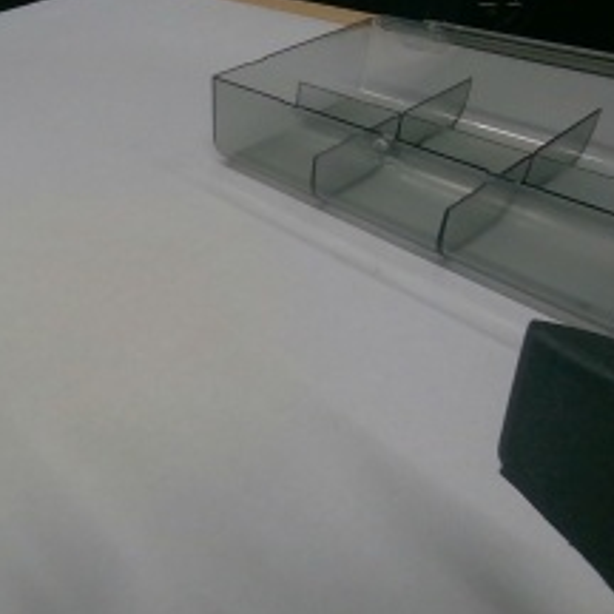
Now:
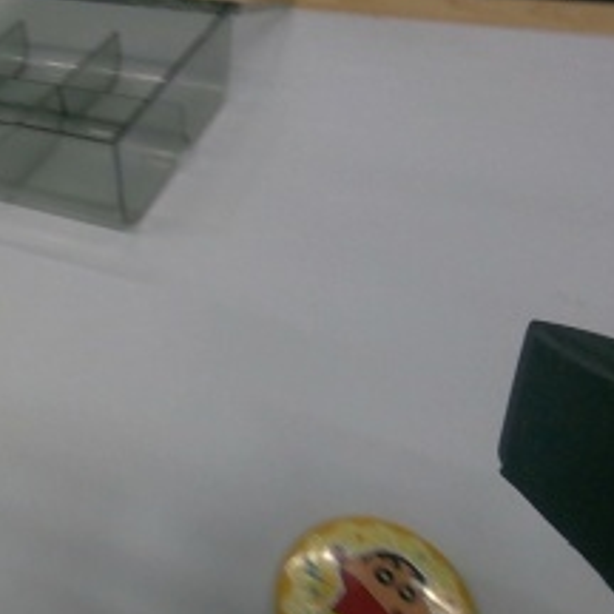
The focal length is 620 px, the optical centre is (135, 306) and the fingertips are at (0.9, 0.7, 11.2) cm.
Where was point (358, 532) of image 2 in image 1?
out of view
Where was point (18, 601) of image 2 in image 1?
out of view
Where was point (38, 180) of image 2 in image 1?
[483, 251]
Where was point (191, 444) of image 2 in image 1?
out of view
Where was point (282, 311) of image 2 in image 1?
out of view
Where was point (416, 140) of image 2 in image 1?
out of view
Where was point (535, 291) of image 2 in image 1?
out of view
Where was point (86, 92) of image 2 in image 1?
[556, 164]
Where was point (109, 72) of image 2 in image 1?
[571, 151]
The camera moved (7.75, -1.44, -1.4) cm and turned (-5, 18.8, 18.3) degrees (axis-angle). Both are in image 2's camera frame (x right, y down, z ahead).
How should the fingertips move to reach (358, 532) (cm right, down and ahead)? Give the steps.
In image 1: out of view, so can't triangulate
Depth ~ 15.5 cm
Right of the camera = (x - centre x) * depth / focal length = (358 - 135) * 15.5 / 620 = 5.6 cm
Down from the camera = (y - centre y) * depth / focal length = (532 - 306) * 15.5 / 620 = 5.7 cm
From the fingertips = (right, down, depth) - fingertips = (5.6, 5.7, 15.5) - (0.9, 0.7, 11.2) = (4.7, 5.0, 4.3) cm
If I closed now, would that point be between the fingertips? no
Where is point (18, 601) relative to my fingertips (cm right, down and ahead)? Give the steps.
In image 1: out of view, so can't triangulate
Depth ~ 15.5 cm
Right of the camera = (x - centre x) * depth / focal length = (18 - 135) * 15.5 / 620 = -2.9 cm
Down from the camera = (y - centre y) * depth / focal length = (601 - 306) * 15.5 / 620 = 7.4 cm
From the fingertips = (right, down, depth) - fingertips = (-2.9, 7.4, 15.5) - (0.9, 0.7, 11.2) = (-3.8, 6.7, 4.3) cm
If I closed now, would that point be between the fingertips? no
